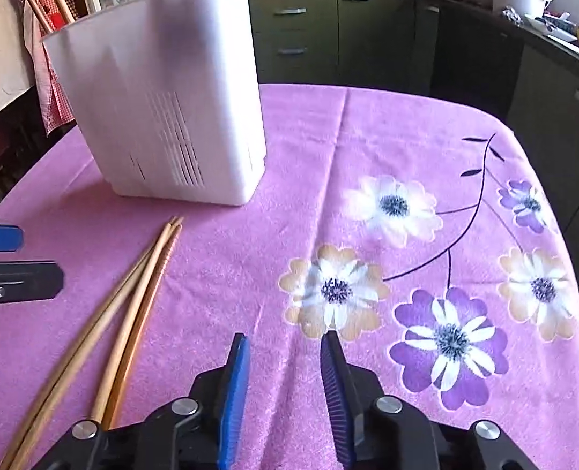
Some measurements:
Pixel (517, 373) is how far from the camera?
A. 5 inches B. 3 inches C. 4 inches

A

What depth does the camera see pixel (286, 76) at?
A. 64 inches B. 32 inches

A

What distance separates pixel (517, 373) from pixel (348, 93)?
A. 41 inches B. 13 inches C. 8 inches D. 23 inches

B

